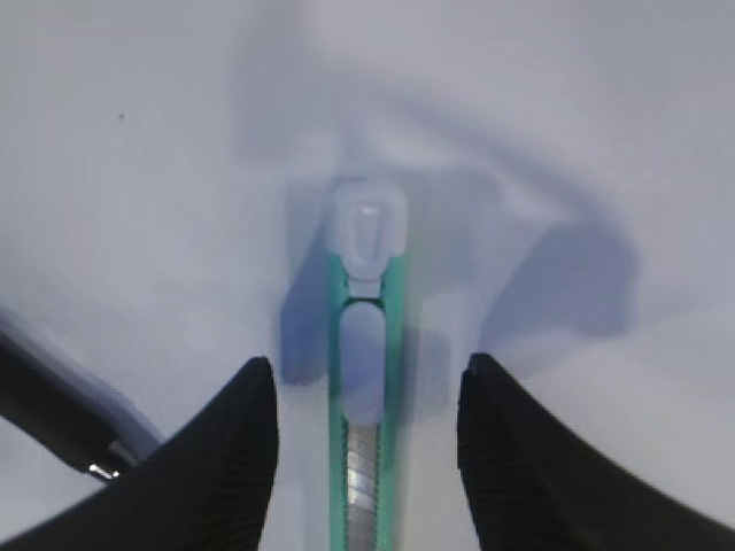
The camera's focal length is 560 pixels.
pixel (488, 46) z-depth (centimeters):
10
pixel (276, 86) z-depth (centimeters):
11
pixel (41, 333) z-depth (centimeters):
13
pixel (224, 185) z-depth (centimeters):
12
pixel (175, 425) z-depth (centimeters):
14
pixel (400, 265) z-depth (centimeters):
11
